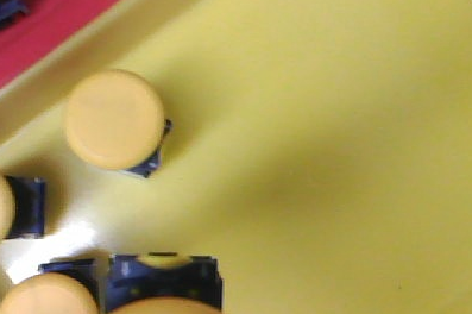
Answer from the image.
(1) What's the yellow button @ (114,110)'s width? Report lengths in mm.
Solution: I'd estimate 37 millimeters.
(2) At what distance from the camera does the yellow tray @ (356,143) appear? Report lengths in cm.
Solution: I'd say 29.4 centimeters.
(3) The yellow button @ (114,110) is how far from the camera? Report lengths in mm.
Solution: 219 millimeters or so.
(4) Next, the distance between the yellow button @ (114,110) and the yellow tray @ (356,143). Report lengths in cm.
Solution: 13.7 centimeters or so.
